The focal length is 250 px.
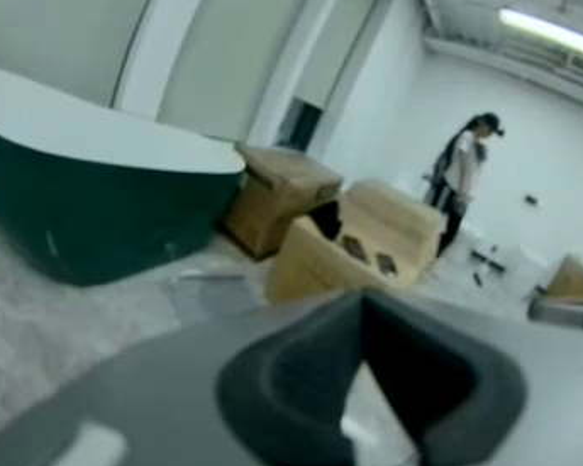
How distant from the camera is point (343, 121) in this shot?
92.86 inches

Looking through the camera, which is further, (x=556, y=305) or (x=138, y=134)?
(x=138, y=134)

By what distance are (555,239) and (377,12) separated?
11.466 feet

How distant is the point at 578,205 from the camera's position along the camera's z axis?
6.284 feet

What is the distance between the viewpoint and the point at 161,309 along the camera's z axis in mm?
1058

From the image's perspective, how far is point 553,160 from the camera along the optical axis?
78.79 inches

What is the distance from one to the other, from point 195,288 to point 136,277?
0.861 ft

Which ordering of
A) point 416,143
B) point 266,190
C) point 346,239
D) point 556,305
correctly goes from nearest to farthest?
point 556,305, point 346,239, point 266,190, point 416,143

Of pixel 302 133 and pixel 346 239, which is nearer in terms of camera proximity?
pixel 346 239

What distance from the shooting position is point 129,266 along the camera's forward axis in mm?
1077

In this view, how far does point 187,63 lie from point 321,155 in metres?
1.55

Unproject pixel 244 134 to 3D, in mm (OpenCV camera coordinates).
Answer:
(-379, -728, 1887)

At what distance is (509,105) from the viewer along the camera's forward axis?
2178 mm

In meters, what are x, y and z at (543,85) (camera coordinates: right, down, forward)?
(3.103, -1.702, 1.823)

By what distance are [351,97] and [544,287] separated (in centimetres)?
341.5

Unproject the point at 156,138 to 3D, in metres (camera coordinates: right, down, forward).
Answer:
(-0.744, -0.466, 1.300)

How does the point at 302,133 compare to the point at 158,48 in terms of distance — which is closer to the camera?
the point at 158,48

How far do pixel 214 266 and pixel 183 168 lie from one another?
0.60 metres

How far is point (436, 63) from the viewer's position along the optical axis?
8.601 feet

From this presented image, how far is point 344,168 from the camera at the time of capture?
9.528ft

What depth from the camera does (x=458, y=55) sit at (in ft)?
7.55

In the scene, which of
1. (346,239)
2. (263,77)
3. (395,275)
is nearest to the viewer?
(395,275)

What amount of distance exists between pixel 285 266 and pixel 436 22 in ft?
11.03
